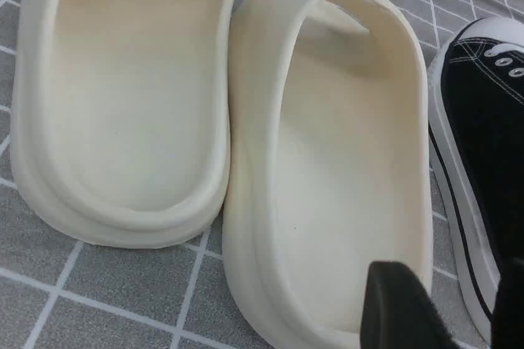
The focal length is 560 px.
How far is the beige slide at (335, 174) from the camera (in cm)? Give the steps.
Actual size ≈ 9.8 cm
Edge pixels: (231, 174), (428, 174)
Apparent size = 428 − 231 = 197 px
Distance = focal length × actual size ÷ apparent size = 560 × 9.8 ÷ 197 = 27.9 cm
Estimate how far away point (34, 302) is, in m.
0.211
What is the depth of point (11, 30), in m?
0.306
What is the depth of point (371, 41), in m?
0.331
